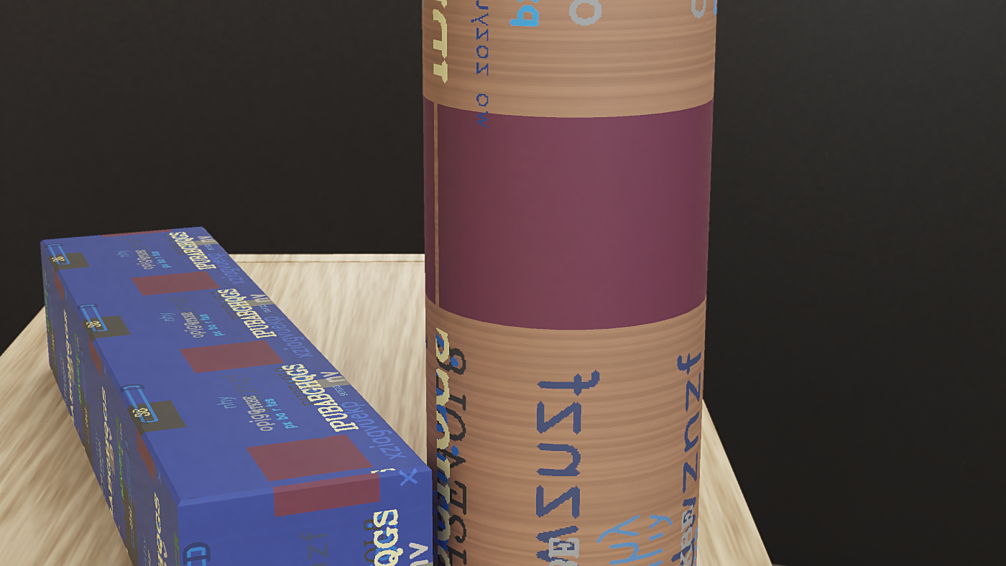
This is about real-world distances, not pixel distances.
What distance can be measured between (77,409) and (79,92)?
12.619 feet

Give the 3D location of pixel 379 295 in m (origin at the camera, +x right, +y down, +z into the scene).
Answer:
(-0.041, 0.004, 0.551)

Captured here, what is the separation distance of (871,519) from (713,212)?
797 millimetres

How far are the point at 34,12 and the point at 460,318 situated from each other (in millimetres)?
4022

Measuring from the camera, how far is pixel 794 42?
11.776ft

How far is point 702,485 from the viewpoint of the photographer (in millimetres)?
393

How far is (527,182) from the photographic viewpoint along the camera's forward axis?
284 millimetres

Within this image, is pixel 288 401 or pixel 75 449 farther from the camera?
pixel 75 449

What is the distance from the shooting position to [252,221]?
4070 millimetres

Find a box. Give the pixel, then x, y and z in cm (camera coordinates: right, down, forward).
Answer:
[220, 414], at (-5.6, 2.6, 32.8)

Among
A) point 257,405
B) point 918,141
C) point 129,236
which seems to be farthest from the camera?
point 918,141

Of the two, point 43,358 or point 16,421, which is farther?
point 43,358

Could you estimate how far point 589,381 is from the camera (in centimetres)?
29.3

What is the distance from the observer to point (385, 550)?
0.994 feet

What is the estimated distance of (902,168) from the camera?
359.2 centimetres

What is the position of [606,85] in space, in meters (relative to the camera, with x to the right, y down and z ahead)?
(0.017, -0.033, 0.279)

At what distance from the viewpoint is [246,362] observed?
36.0 centimetres

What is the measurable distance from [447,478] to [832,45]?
338.1 centimetres
